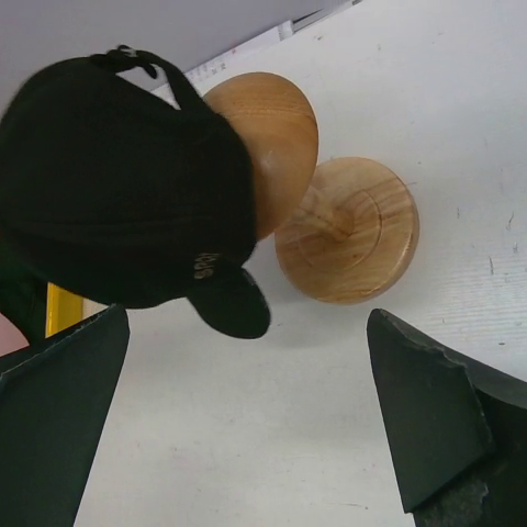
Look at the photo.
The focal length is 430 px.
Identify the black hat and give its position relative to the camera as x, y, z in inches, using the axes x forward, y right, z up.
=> 8.4, -2.9, 1.4
